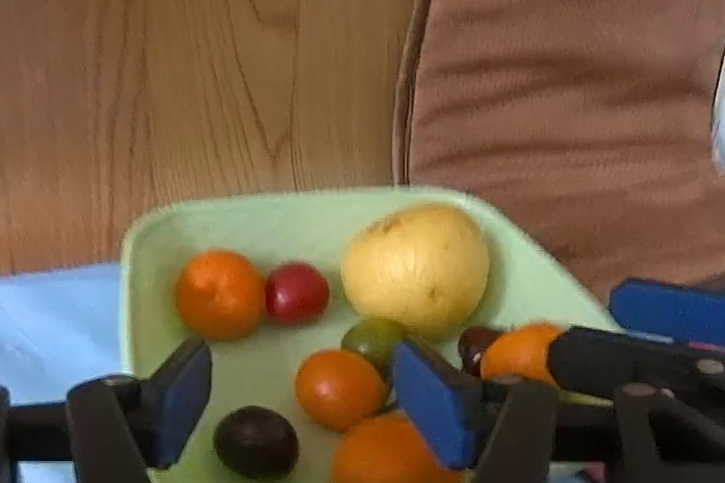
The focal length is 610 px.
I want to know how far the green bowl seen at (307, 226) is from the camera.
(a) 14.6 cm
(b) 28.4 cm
(b) 28.4 cm
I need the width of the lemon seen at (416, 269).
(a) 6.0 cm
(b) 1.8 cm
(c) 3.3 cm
(a) 6.0 cm
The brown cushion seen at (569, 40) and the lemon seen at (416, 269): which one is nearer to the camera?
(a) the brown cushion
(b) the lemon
(b) the lemon
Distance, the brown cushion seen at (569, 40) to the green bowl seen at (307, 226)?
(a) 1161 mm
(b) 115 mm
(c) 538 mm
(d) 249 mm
(d) 249 mm
